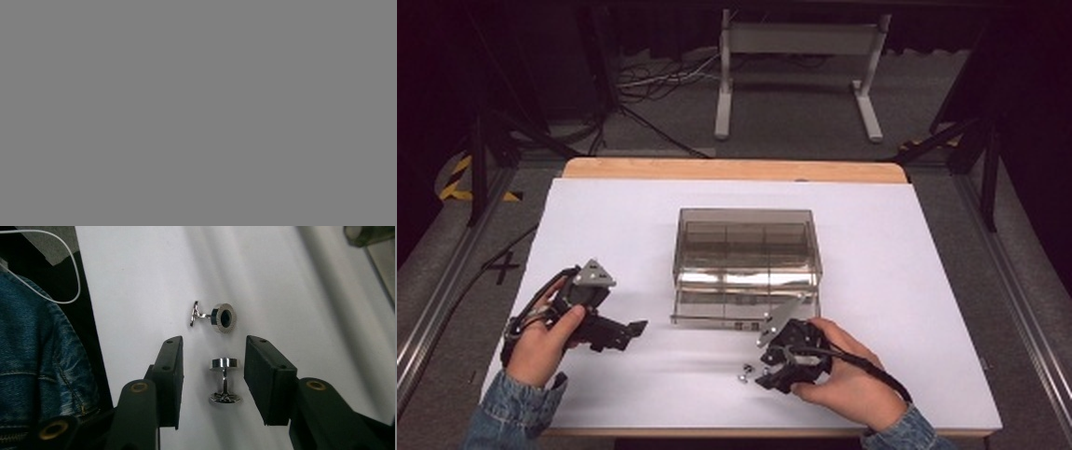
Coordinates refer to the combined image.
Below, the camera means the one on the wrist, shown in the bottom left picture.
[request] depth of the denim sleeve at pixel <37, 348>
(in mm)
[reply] 192 mm
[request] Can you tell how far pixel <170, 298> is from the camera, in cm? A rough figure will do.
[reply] 14 cm
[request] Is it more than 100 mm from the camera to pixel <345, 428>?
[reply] No
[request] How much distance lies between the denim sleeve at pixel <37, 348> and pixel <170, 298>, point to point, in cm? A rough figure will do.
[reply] 15 cm
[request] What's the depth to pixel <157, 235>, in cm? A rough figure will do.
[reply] 15 cm
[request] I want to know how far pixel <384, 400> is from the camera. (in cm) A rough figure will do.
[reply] 12 cm
